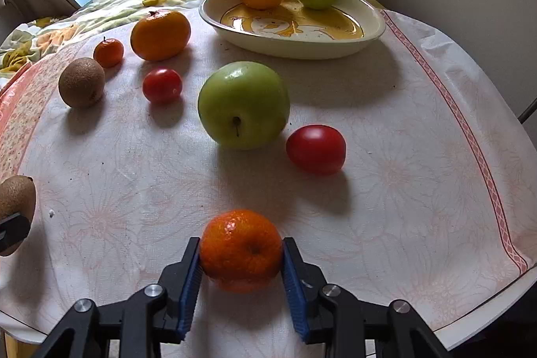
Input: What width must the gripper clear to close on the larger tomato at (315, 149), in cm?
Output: 3.5
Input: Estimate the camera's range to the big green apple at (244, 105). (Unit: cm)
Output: 11.9
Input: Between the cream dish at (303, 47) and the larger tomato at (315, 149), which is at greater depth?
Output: cream dish
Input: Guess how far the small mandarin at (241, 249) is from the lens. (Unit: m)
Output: 0.098
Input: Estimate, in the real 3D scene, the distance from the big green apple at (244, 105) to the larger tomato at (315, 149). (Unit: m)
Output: 0.045
